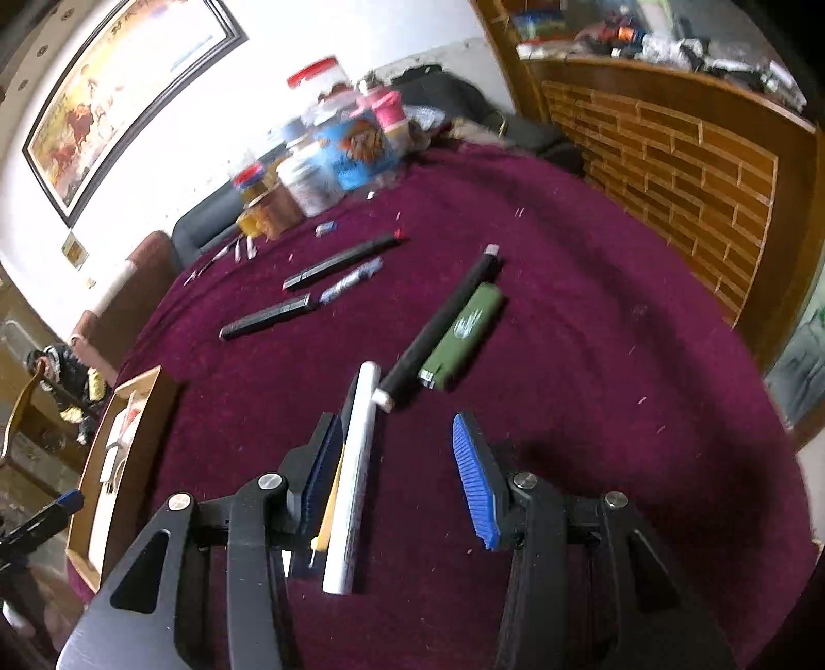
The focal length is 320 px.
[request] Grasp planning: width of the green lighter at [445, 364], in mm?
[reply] Approximately 21 mm.
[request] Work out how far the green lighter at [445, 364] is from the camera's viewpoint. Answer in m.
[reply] Approximately 0.181 m.
